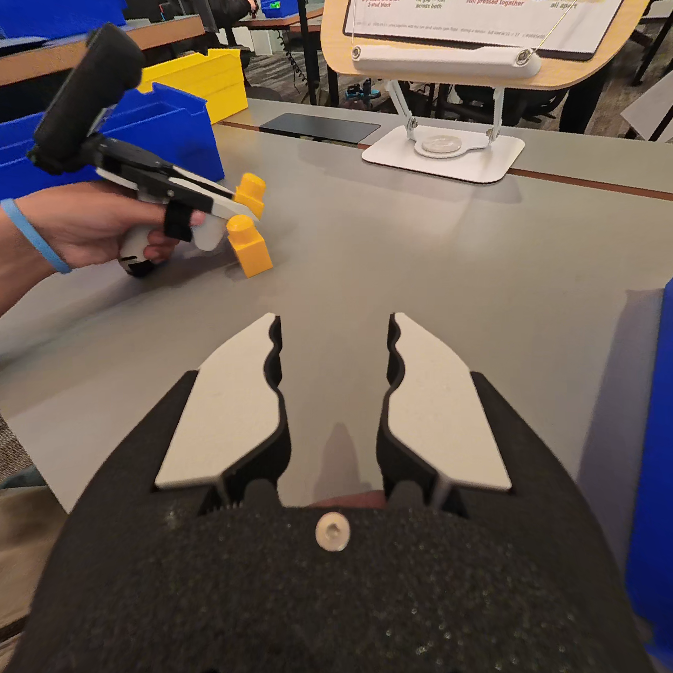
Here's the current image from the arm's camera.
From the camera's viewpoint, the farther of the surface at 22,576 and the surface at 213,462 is the surface at 22,576.
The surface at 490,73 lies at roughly 11.7 inches from the camera.
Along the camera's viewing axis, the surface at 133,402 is 9.2 inches out.
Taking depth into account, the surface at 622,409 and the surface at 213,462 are 10.3 inches apart.
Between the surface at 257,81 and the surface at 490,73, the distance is 189.4 inches.
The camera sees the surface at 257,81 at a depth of 147.8 inches.
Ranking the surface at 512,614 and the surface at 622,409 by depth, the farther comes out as the surface at 622,409.
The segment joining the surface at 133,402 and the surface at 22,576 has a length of 5.5 inches.
